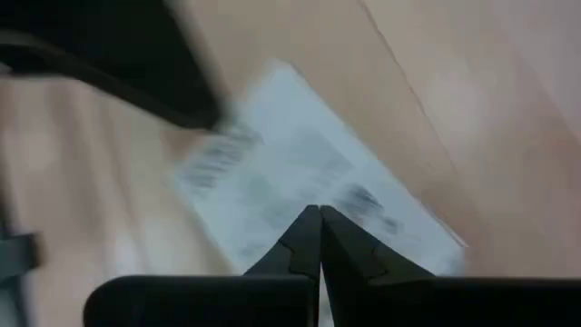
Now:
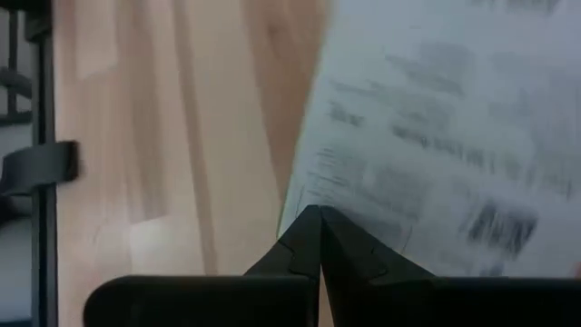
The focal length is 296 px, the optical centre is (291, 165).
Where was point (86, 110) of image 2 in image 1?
[39, 185]
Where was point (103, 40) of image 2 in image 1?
[42, 117]
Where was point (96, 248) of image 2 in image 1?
[69, 308]
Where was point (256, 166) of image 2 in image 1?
[186, 221]
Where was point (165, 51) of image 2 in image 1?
[97, 124]
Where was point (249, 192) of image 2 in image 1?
[183, 244]
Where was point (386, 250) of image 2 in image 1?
on the gripper
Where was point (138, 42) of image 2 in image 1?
[73, 117]
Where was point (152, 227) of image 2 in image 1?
hidden
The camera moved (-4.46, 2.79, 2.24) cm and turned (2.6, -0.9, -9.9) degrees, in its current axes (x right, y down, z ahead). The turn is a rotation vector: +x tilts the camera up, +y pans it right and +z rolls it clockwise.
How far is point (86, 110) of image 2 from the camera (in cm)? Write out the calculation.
Match in image 1: (39, 185)
Lens distortion: small
Without the rotation = (39, 185) rotated by (-2.6, 0.9, 9.9) degrees = (46, 155)
Disparity in y = 155 - 110 = 45 px
Pixels from centre = 155 - 165 = -10 px
Depth = (focal length * move down - pixels from centre * move ahead) / disparity = (296 * 2.79 - (-10) * 2.24) / 45 = (825.84 - (-22.4)) / 45 = 848.24 / 45 = 18.8 cm
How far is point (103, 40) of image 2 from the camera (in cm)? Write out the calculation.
Match in image 1: (42, 117)
Lens distortion: small
Without the rotation = (42, 117) rotated by (-2.6, 0.9, 9.9) degrees = (63, 90)
Disparity in y = 90 - 40 = 50 px
Pixels from centre = 90 - 165 = -75 px
Depth = (focal length * move down - pixels from centre * move ahead) / disparity = (296 * 2.79 - (-75) * 2.24) / 50 = (825.84 - (-168)) / 50 = 993.84 / 50 = 19.9 cm
